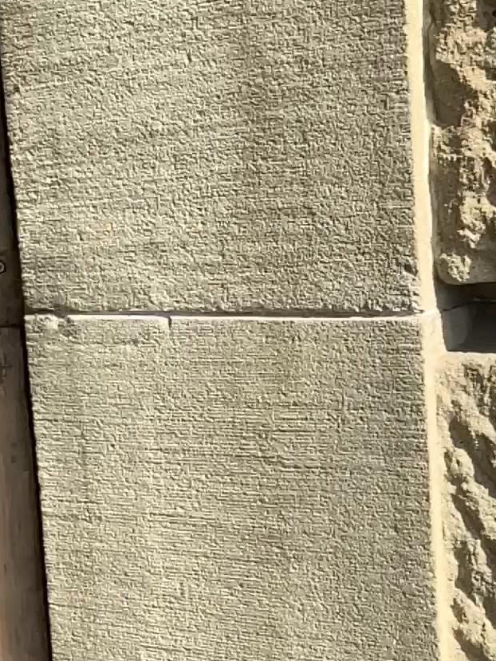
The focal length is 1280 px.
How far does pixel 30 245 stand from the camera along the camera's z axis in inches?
51.4

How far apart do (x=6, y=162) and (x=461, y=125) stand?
19.5 inches

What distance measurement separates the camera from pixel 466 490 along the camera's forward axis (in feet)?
3.67

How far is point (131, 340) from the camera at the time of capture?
1257 millimetres

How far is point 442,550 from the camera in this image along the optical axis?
1139 mm

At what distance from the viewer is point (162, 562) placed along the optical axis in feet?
4.18

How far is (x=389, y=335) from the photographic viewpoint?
1.12 m

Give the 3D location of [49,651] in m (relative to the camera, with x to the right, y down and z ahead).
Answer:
(-0.21, 0.34, 1.37)

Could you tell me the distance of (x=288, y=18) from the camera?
1118 millimetres

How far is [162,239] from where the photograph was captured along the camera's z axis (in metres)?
1.22

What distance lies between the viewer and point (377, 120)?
43.0 inches

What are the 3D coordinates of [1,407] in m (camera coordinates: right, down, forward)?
(-0.27, 0.08, 1.40)

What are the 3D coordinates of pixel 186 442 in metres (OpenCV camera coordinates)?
(-0.06, 0.11, 1.24)
